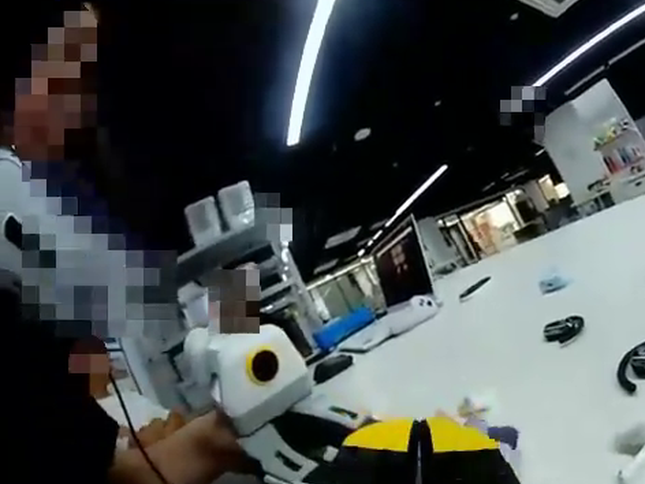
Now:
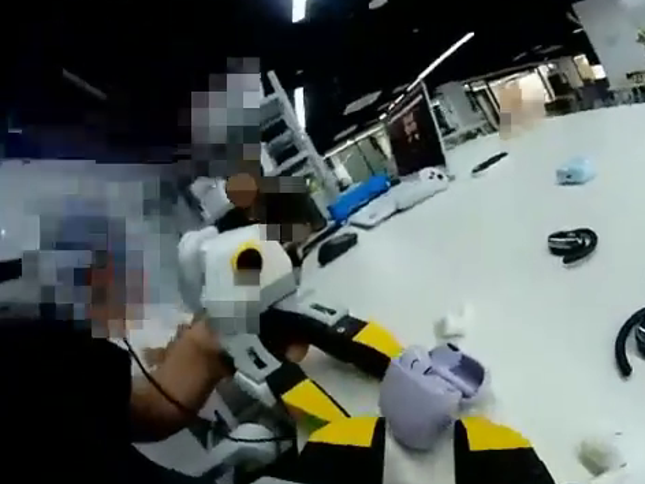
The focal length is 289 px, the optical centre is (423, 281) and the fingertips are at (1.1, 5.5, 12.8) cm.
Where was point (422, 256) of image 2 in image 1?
[428, 365]
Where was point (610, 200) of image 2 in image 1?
[588, 293]
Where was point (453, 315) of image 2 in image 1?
[474, 395]
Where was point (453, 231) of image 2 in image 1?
[453, 343]
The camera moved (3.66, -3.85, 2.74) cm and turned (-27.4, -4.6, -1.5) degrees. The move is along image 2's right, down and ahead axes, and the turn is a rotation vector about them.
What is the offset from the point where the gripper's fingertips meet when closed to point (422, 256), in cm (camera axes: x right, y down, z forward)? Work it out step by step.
In image 1: (428, 365)
Lens distortion: too large to triangulate
Depth by eye ≈ 34.1 cm
Right of the camera = (x - centre x) × depth / focal length = (422 - 423) × 34.1 / 289 = -0.1 cm
Down from the camera = (y - centre y) × depth / focal length = (256 - 281) × 34.1 / 289 = -2.9 cm
From the fingertips = (right, down, depth) - fingertips = (-0.1, -2.9, 34.1) - (1.1, 5.5, 12.8) = (-1.2, -8.4, 21.3) cm
Between the fingers? no
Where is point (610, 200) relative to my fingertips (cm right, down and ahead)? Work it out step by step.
In image 1: (588, 293)
Lens distortion: too large to triangulate
Depth by eye ≈ 23.7 cm
Right of the camera ≈ 18.6 cm
Down from the camera ≈ -8.2 cm
From the fingertips = (right, down, depth) - fingertips = (18.6, -8.2, 23.7) - (1.1, 5.5, 12.8) = (17.5, -13.7, 10.9) cm
Between the fingers? no
